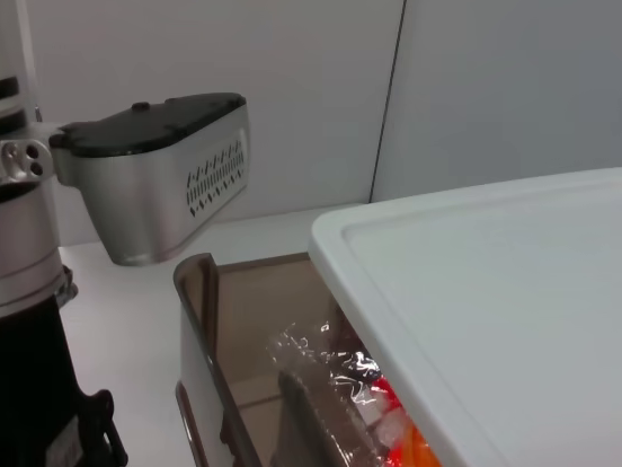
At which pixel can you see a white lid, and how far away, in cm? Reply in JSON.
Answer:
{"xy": [525, 305], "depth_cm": 30.9}

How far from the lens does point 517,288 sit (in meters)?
0.319

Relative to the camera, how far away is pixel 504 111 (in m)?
0.730

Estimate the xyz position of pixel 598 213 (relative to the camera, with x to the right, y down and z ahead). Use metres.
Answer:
(0.151, -0.010, 0.373)

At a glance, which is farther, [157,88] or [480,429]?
[157,88]

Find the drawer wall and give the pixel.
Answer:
(204,351)

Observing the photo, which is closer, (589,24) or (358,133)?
(589,24)

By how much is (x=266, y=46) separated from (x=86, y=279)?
31.0cm

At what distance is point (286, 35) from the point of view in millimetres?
762

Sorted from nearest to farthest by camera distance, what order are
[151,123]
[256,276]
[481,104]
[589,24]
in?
[151,123] → [256,276] → [589,24] → [481,104]

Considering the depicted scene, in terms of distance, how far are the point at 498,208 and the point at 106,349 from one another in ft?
1.287

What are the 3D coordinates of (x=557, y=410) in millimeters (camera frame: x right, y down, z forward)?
(91, 66, 262)

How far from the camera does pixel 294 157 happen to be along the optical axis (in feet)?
2.859

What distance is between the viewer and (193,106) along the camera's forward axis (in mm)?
259

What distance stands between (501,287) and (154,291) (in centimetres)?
43.0

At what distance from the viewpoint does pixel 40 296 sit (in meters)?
0.280

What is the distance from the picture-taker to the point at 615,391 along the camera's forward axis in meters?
0.273

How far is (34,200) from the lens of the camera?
26.6cm

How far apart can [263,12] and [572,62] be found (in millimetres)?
310
